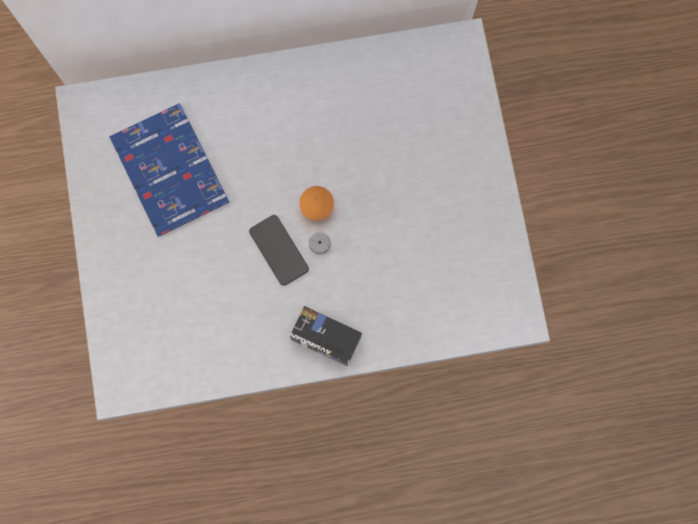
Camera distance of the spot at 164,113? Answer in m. approx. 2.20 meters
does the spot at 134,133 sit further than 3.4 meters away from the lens no
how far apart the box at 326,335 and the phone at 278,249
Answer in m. approx. 0.22 meters
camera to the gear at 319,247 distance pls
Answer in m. approx. 2.13 meters
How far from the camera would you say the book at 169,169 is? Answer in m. approx. 2.17 meters
